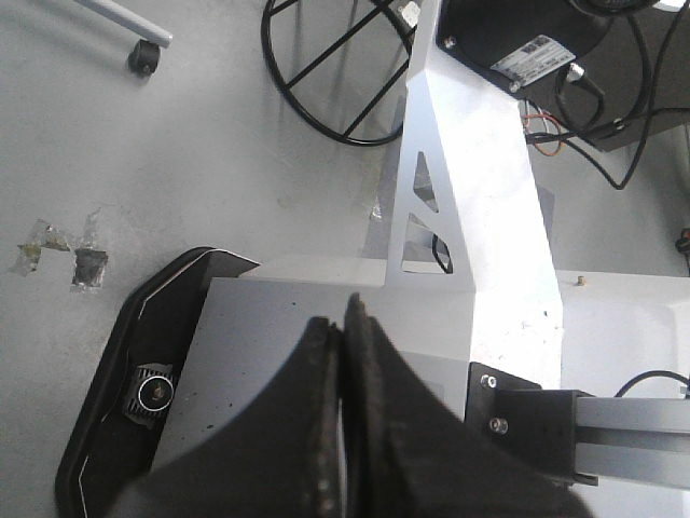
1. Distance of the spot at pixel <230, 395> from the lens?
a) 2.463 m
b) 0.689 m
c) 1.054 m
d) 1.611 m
b
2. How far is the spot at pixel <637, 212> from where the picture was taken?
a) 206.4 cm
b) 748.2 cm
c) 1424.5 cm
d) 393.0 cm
a
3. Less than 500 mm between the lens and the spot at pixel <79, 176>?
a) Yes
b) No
b
